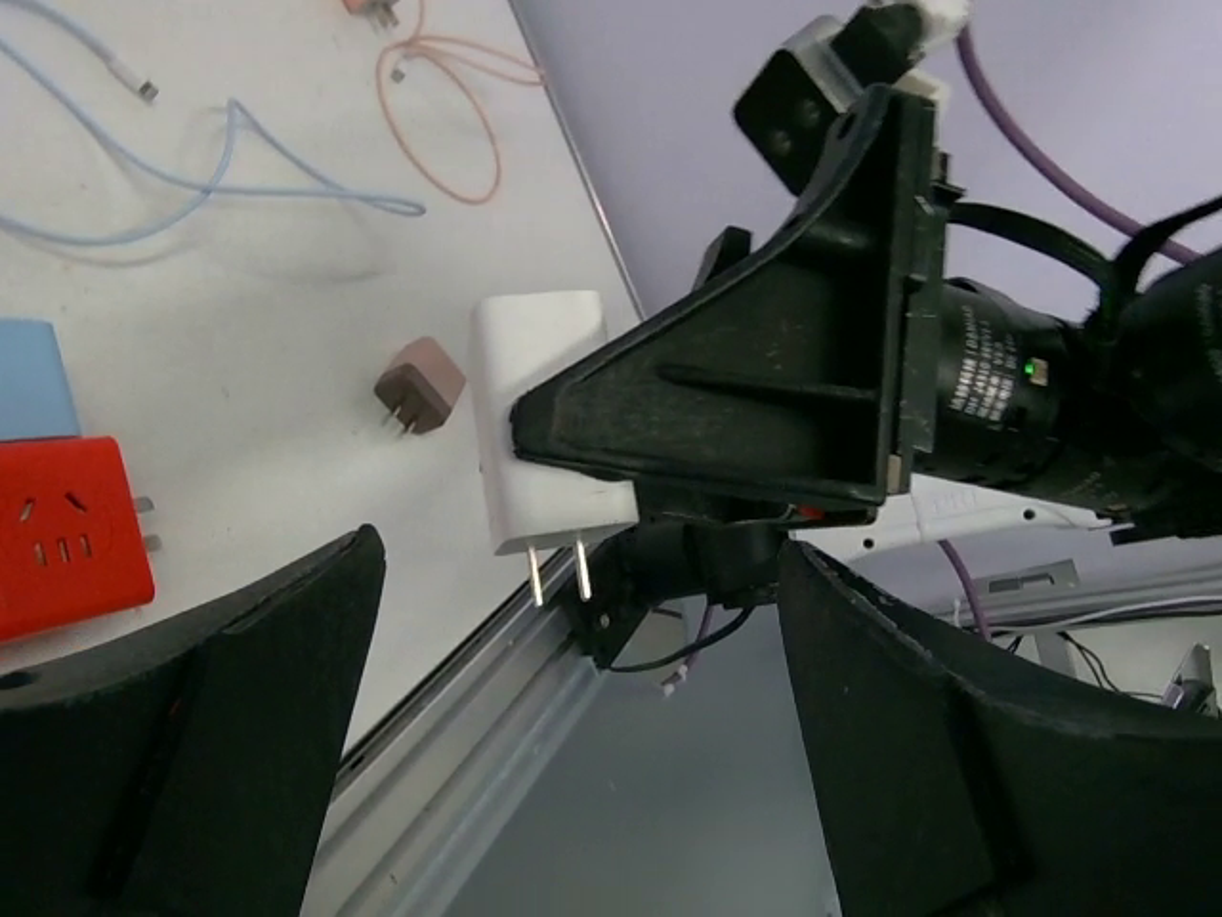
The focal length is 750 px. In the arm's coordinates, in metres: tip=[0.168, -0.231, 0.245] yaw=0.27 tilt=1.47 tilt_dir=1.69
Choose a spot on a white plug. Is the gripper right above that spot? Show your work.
White plug: pixel (545, 507)
Going straight down, the gripper lands at: (46, 686)
Gap right in the image ≈ 0.002 m
Gap up in the image ≈ 0.013 m
Image right, in the arm's axes = (cos(yaw), sin(yaw)) = (cos(0.27), sin(0.27)) = (0.964, 0.267)
Image up, in the arm's axes = (-sin(yaw), cos(yaw)) = (-0.267, 0.964)
Move = gap right × image right + gap up × image up = 0.002 × (0.964, 0.267) + 0.013 × (-0.267, 0.964) = (-0.002, 0.013) m
New position = tip + move = (0.168, -0.231) + (-0.002, 0.013) = (0.166, -0.218) m
Distance to move = √((-0.002)² + 0.013²) = 0.013 m
Lined up (within 0.02 m)? 0.013 < 0.02, so yes
